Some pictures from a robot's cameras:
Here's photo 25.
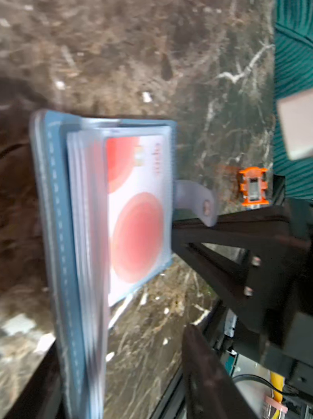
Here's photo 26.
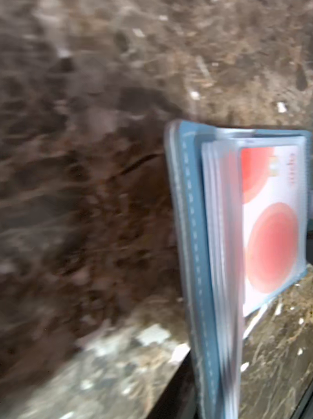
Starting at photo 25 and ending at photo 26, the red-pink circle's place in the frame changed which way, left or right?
right

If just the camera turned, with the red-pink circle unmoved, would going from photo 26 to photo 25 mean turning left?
no

